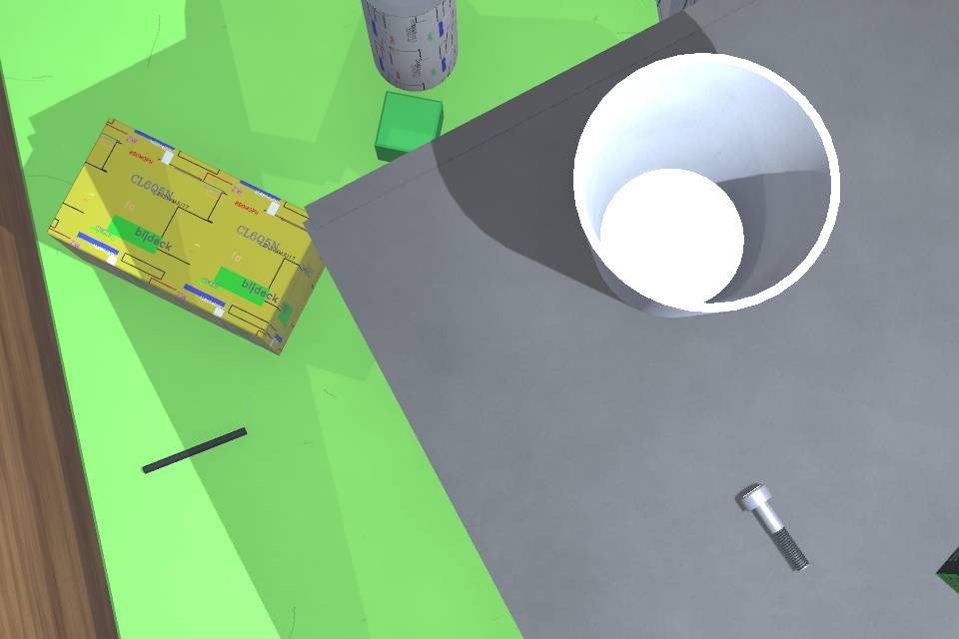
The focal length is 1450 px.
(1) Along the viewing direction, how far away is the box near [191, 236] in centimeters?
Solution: 81.0 centimeters
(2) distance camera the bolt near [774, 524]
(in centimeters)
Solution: 55.9 centimeters
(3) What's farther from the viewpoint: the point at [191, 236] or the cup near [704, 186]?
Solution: the point at [191, 236]
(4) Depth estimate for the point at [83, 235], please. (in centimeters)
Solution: 81.0 centimeters
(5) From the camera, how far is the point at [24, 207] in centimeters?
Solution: 97.2 centimeters
